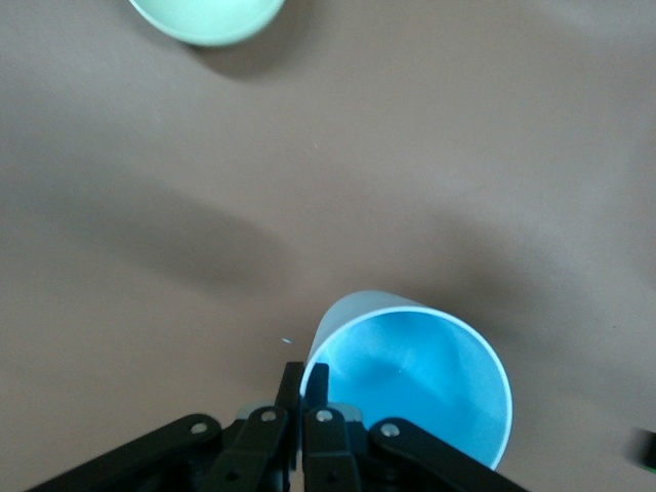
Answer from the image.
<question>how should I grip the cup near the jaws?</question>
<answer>Pinch its rim with one finger inside and one outside, gently enough not to deform the wall.</answer>
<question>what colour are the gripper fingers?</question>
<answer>Black</answer>
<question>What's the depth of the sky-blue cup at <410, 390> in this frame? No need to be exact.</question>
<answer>21 centimeters</answer>
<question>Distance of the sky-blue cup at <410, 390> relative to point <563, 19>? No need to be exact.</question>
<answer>37 centimeters</answer>
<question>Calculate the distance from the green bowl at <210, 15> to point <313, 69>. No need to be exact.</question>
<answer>9 centimeters</answer>
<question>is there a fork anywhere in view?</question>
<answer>No, there's no fork in view.</answer>
